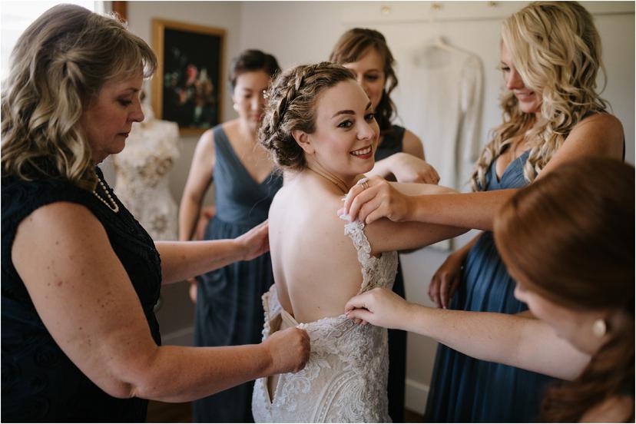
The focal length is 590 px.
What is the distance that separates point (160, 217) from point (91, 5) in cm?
112

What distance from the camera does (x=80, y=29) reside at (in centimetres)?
113

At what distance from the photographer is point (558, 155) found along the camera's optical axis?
1.65 metres

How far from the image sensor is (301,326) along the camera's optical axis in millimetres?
1480

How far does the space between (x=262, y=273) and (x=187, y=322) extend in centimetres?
146

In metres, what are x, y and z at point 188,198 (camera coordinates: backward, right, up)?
(-2.90, -0.64, 0.07)

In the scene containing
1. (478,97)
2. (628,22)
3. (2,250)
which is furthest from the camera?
(478,97)

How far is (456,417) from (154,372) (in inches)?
44.7

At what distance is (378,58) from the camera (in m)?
2.27

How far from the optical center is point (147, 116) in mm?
3125

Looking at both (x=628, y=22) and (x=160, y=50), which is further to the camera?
(x=160, y=50)

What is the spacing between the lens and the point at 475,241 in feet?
6.61

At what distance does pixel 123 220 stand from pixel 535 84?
126cm

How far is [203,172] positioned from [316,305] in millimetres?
1537

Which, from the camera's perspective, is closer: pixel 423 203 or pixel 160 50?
pixel 423 203

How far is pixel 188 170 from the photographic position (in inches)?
148

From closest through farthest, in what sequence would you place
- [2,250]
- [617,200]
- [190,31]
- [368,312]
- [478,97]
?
[617,200], [2,250], [368,312], [478,97], [190,31]

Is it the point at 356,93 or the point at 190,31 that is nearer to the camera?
the point at 356,93

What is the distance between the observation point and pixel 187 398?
121 cm

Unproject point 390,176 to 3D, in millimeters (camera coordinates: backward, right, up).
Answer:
(-2066, 255, 125)

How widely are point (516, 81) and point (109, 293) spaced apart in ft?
4.62

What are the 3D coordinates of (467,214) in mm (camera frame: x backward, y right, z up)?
(-1468, 373, -7)

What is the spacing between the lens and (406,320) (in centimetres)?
137
